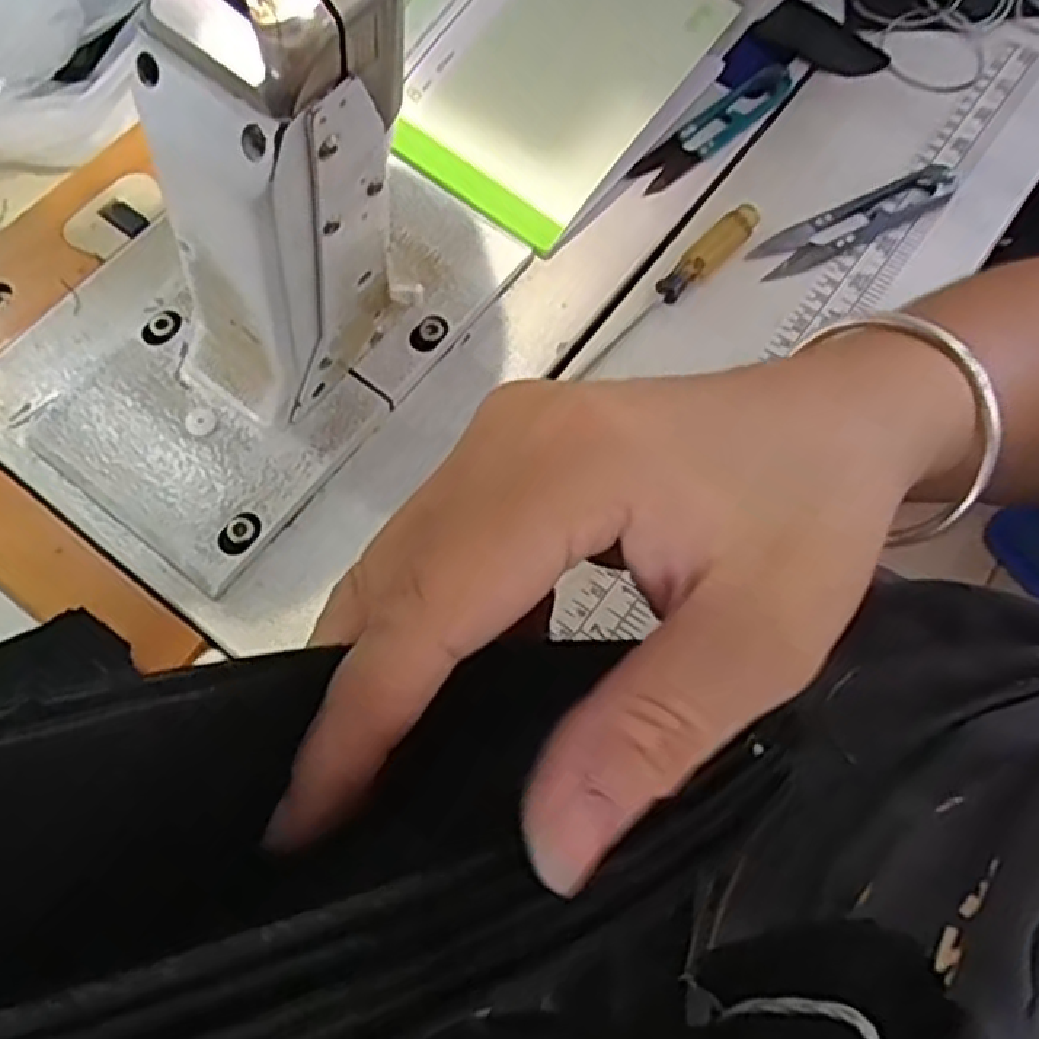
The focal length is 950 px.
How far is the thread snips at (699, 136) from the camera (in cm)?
45.4
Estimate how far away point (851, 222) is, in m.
0.424
